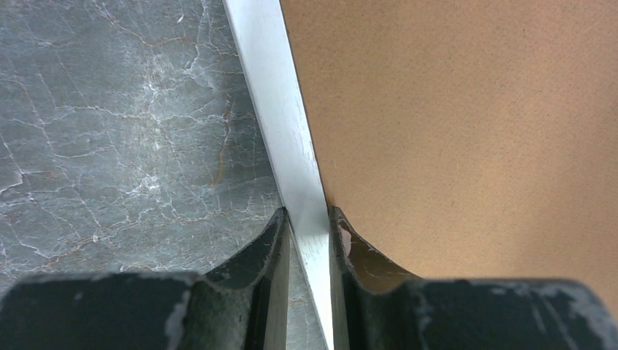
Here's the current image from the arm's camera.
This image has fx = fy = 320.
what sideways move puts the gripper in line with the thin brown backing board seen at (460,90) (centimeters)? 7.2 centimetres right
